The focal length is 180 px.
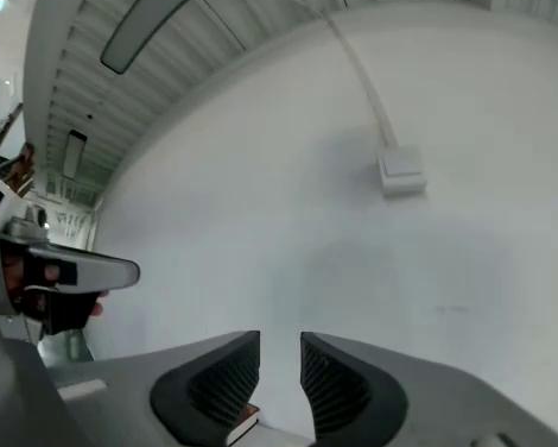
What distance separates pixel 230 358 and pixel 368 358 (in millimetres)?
61

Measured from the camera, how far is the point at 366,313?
288mm

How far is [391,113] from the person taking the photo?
1.227ft

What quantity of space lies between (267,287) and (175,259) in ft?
1.38

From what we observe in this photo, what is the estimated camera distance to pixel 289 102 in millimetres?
552

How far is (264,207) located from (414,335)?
17.26 inches

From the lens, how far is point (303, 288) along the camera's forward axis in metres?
0.36

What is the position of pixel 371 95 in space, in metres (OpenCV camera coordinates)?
(0.250, -0.359, 0.414)

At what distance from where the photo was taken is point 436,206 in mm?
281

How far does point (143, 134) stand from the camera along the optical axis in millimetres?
1549

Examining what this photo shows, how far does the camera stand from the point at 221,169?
2.006ft

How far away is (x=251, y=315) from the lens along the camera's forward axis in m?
0.40

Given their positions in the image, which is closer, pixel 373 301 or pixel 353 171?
pixel 373 301

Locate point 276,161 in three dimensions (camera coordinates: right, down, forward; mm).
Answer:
(-9, -177, 498)

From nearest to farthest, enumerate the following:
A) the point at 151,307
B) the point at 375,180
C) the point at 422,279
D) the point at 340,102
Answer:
the point at 422,279 < the point at 375,180 < the point at 340,102 < the point at 151,307

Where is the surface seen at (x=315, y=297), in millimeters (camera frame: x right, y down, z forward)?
(75, 152, 342)

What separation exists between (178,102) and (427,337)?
1.88 metres

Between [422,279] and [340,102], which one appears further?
[340,102]

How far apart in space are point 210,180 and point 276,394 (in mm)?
679

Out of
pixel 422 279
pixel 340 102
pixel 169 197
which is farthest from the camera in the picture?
pixel 169 197

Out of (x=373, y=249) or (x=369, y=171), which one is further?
(x=369, y=171)

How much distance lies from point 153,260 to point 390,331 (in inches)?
34.57

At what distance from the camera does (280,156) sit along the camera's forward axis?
1.624ft
